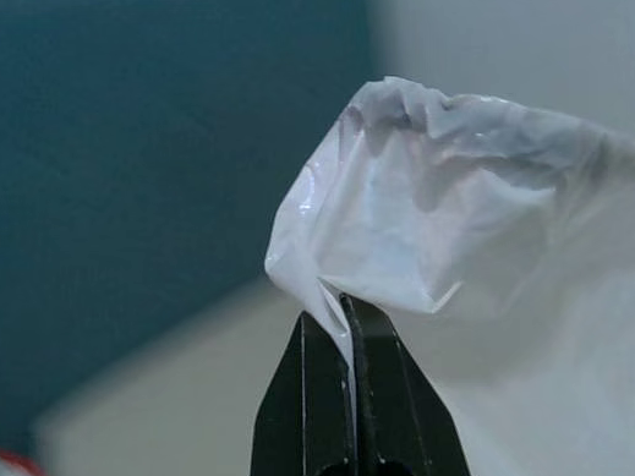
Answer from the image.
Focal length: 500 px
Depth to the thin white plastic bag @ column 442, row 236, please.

roughly 0.110 m

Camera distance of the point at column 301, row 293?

roughly 0.095 m

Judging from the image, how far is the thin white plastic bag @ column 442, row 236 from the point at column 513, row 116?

roughly 0.029 m

